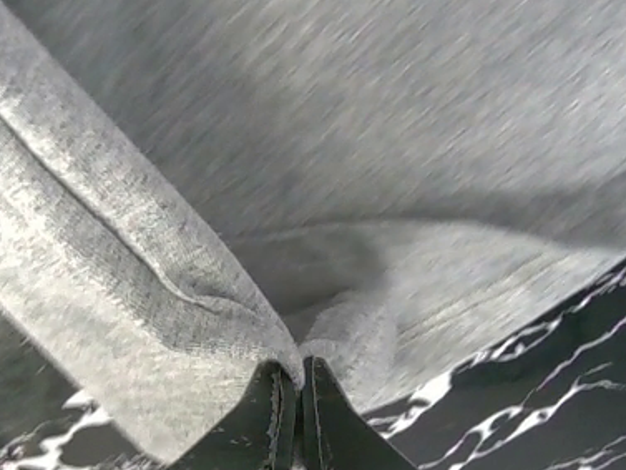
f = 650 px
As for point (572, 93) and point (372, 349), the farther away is point (372, 349).
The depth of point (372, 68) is 16.0 centimeters.
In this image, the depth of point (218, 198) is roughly 17.7 centimeters.
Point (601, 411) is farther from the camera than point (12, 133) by 14.4 centimeters.
